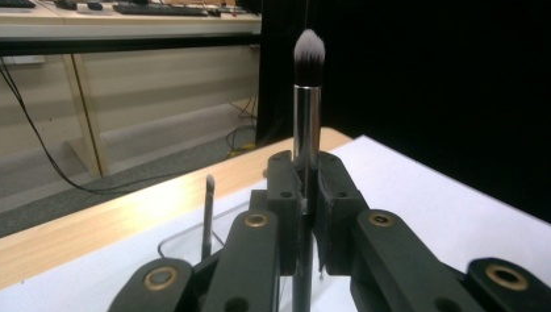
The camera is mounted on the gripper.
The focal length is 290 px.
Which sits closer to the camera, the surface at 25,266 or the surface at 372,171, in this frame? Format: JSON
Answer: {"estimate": "surface at 25,266"}
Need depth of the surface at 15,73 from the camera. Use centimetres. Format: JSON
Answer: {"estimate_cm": 99.6}
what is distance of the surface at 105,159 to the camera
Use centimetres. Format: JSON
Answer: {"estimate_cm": 140.5}
